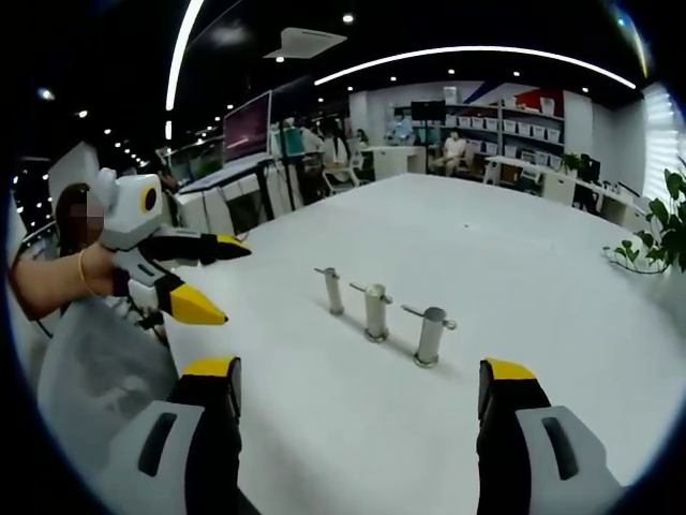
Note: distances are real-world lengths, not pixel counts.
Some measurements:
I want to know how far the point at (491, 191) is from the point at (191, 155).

558.1cm

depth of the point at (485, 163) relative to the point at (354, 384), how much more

407.9cm

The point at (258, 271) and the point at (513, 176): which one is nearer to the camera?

the point at (258, 271)

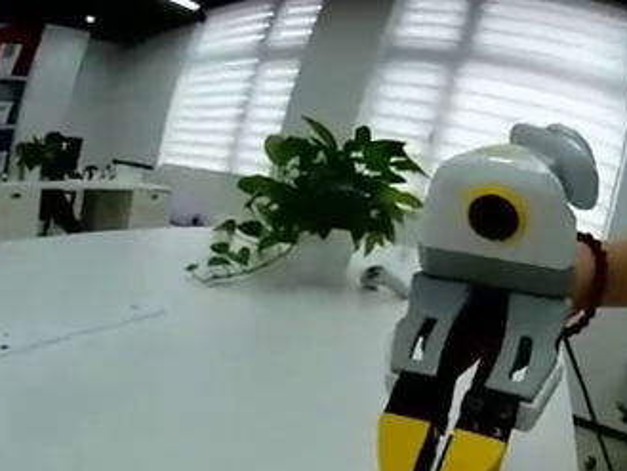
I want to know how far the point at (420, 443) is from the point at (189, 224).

394.1cm

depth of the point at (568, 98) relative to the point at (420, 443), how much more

192.4cm

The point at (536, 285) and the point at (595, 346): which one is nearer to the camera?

the point at (536, 285)

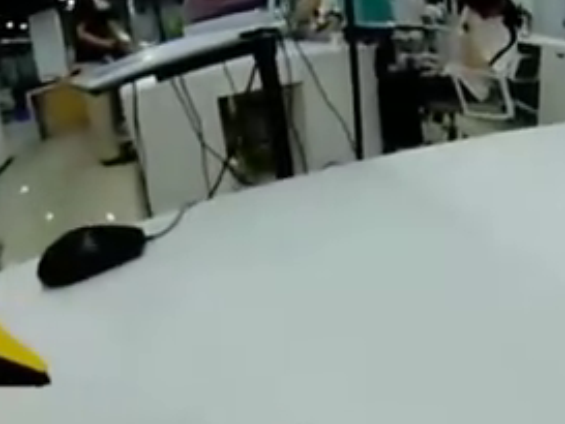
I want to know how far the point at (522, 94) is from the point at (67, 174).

381.8cm

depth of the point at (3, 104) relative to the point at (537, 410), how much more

397.3cm

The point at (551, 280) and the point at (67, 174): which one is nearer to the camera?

the point at (551, 280)

